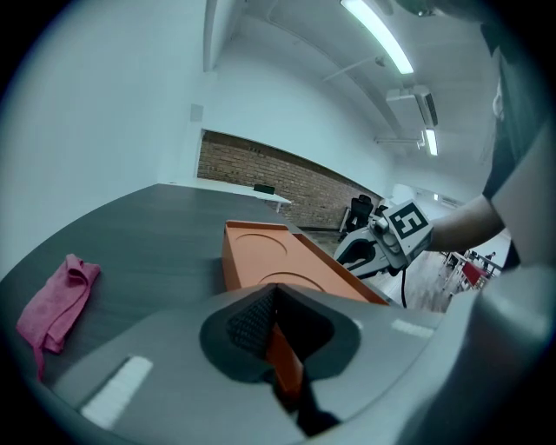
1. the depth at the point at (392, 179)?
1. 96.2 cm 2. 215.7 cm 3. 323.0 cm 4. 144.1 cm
3
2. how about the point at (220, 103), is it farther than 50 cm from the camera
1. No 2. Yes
2
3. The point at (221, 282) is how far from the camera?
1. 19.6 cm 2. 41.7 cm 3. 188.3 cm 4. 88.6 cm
1
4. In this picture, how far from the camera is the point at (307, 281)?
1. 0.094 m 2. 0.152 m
2
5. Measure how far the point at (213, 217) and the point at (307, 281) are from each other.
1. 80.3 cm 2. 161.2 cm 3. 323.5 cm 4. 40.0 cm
4
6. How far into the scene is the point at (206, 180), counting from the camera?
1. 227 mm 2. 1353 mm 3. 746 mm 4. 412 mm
2
